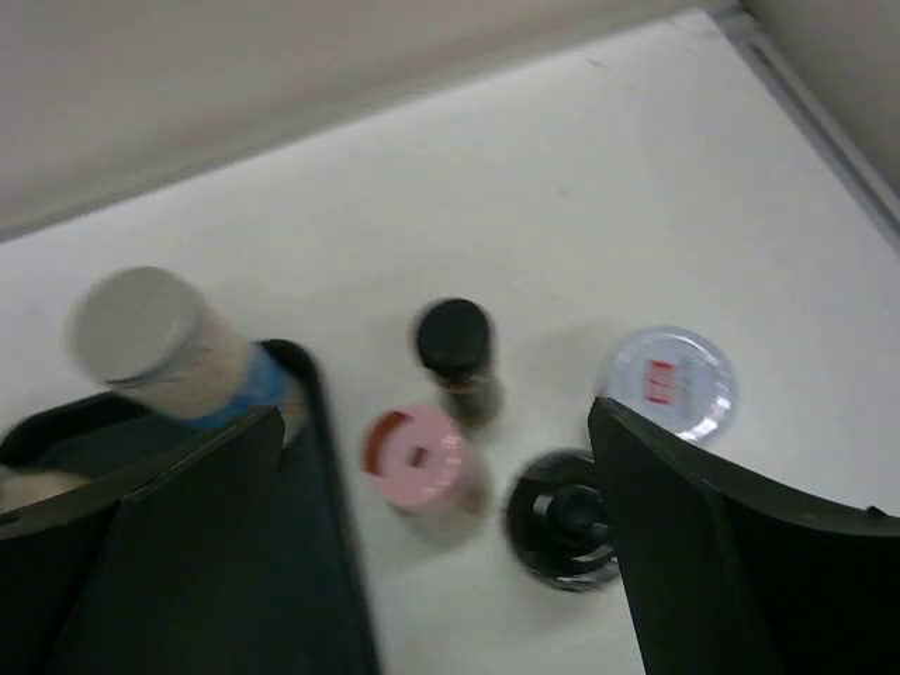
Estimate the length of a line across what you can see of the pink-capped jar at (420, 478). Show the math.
Physical size ≈ 4.2 cm
Opposite edges: (393, 505), (463, 438)
Size in the image = √((463 − 393)² + (505 − 438)²) = 97 px
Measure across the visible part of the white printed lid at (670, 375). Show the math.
Physical size ≈ 5.7 cm
Opposite edges: (621, 348), (734, 411)
Size in the image = √((734 − 621)² + (411 − 348)²) = 129 px
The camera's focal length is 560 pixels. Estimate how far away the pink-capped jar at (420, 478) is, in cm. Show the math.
Depth = focal length × physical size / size in the image = 560 × 4.2 / 97 = 24.2 cm
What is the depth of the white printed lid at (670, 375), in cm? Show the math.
Depth = focal length × physical size / size in the image = 560 × 5.7 / 129 = 24.7 cm
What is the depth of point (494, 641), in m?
0.310
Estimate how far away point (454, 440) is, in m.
0.249
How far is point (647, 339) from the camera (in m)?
0.268
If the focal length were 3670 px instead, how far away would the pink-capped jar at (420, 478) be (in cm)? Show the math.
Depth = focal length × physical size / size in the image = 3670 × 4.2 / 97 = 158.9 cm
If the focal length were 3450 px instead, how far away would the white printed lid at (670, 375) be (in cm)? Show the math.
Depth = focal length × physical size / size in the image = 3450 × 5.7 / 129 = 152.4 cm
